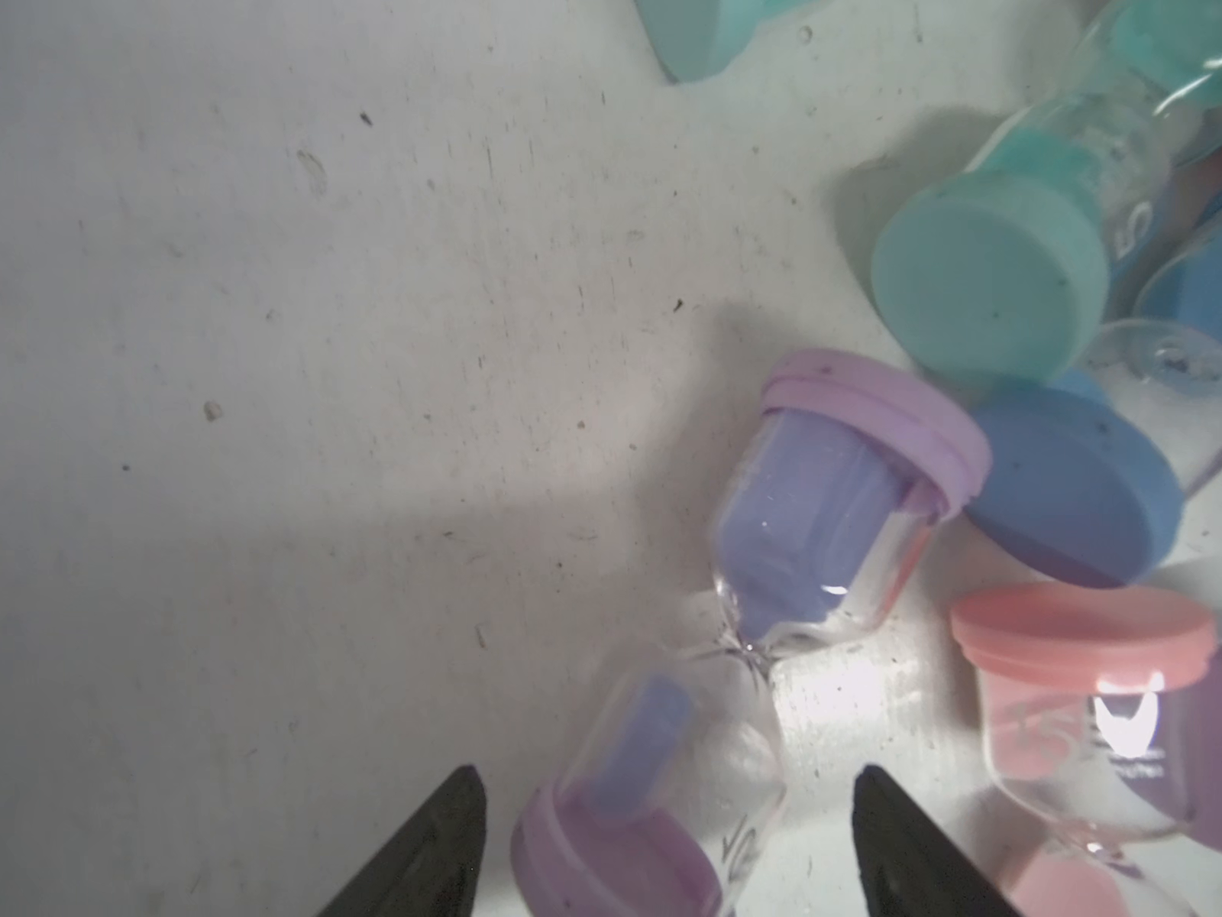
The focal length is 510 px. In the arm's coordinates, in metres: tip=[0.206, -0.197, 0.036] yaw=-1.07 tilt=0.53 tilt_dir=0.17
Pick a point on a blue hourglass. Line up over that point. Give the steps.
Blue hourglass: pixel (1057, 493)
Spot straight below the gripper: (609, 713)
Gap right in the image ≈ 0.094 m
Gap up in the image ≈ 0.048 m
Image right, in the arm's axes = (cos(yaw), sin(yaw)) = (cos(-1.07), sin(-1.07)) = (0.480, -0.877)
Image up, in the arm's axes = (-sin(yaw), cos(yaw)) = (0.877, 0.480)
Move = gap right × image right + gap up × image up = 0.094 × (0.480, -0.877) + 0.048 × (0.877, 0.480) = (0.087, -0.059) m
Goal = tip + move = (0.206, -0.197) + (0.087, -0.059) = (0.293, -0.256) m
Distance to move = √(0.087² + (-0.059)²) = 0.105 m
Lined up before moving (within 0.02 m)? 0.105 ≥ 0.02, so no
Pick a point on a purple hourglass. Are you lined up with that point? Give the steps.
Purple hourglass: pixel (804, 523)
Spot straight below the gripper: (609, 713)
Gap right in the image ≈ 0.032 m
Gap up in the image ≈ 0.043 m
Image right, in the arm's axes = (cos(yaw), sin(yaw)) = (cos(-1.07), sin(-1.07)) = (0.480, -0.877)
Image up, in the arm's axes = (-sin(yaw), cos(yaw)) = (0.877, 0.480)
Move = gap right × image right + gap up × image up = 0.032 × (0.480, -0.877) + 0.043 × (0.877, 0.480) = (0.053, -0.007) m
Goal = tip + move = (0.206, -0.197) + (0.053, -0.007) = (0.259, -0.204) m
Distance to move = √(0.053² + (-0.007)²) = 0.053 m
Lined up (within 0.02 m)? 0.053 ≥ 0.02, so no
